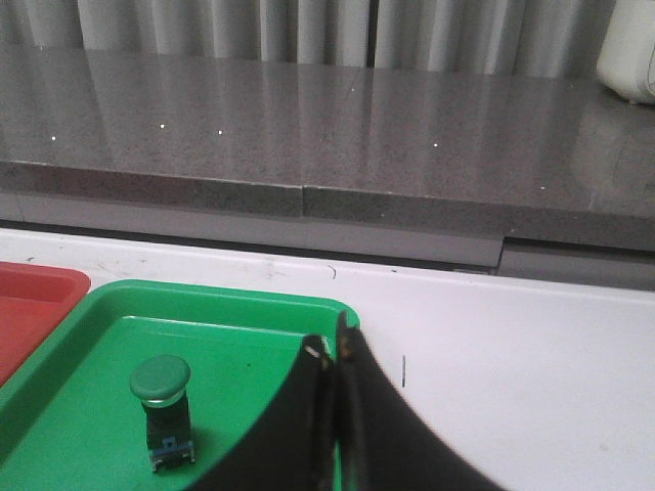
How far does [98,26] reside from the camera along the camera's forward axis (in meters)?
1.177

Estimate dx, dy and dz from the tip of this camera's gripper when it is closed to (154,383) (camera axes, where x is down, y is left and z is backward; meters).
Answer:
(0.063, 0.111, -0.207)

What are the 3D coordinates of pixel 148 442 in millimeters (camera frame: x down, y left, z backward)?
(138, 116, -336)

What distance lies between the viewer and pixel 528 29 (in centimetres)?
109.0

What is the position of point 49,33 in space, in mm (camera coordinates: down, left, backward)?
(-473, 648, -1199)

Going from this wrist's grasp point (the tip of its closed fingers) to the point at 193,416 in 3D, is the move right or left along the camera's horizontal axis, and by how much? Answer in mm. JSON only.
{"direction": "left", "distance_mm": 104}

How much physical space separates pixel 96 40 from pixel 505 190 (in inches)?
40.80

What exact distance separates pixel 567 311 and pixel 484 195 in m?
0.145

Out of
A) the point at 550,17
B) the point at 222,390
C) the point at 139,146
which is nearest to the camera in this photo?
the point at 222,390

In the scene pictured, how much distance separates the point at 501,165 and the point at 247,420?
424 millimetres

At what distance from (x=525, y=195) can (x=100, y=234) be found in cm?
51.0

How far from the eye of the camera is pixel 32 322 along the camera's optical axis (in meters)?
0.482

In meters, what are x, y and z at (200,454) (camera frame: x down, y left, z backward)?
(0.159, 0.090, -0.366)

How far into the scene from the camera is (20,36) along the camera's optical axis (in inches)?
47.91

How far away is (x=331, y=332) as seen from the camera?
18.66 inches

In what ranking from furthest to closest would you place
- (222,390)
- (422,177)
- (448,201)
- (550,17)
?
1. (550,17)
2. (422,177)
3. (448,201)
4. (222,390)

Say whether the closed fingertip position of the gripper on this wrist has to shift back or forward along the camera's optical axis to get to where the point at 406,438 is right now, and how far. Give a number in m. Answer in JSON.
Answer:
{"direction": "back", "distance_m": 0.044}

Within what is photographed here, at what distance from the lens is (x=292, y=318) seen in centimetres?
47.7

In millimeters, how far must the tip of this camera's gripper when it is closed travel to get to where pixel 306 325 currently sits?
365

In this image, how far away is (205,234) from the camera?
2.022 feet

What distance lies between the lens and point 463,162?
0.623 m

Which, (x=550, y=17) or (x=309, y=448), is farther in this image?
(x=550, y=17)

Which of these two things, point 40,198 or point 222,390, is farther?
point 40,198

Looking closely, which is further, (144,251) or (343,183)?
(144,251)

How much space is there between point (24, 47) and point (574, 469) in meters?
1.201

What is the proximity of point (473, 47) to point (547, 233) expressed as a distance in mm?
706

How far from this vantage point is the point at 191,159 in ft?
1.982
